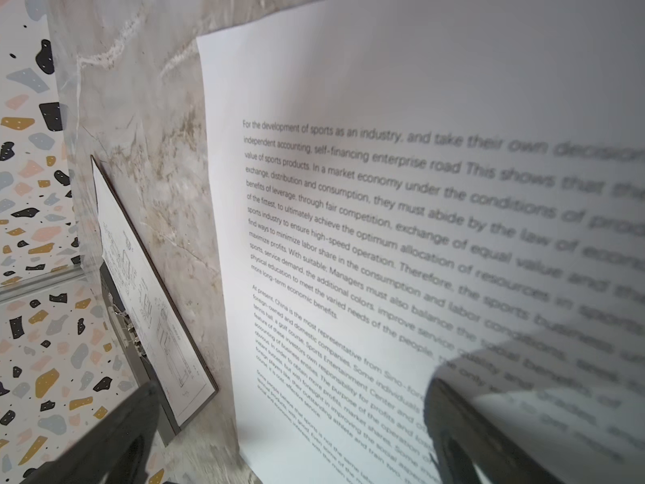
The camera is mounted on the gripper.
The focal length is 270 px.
| estimated 3D distance, pixel x=125, y=20 to pixel x=402, y=407 | 26.8 centimetres |
| line length pixel x=349, y=30 to pixel x=541, y=28 | 4.7 centimetres |
| greater camera distance (pixel x=357, y=387, pixel x=349, y=30) | Pixel x=357, y=387 |
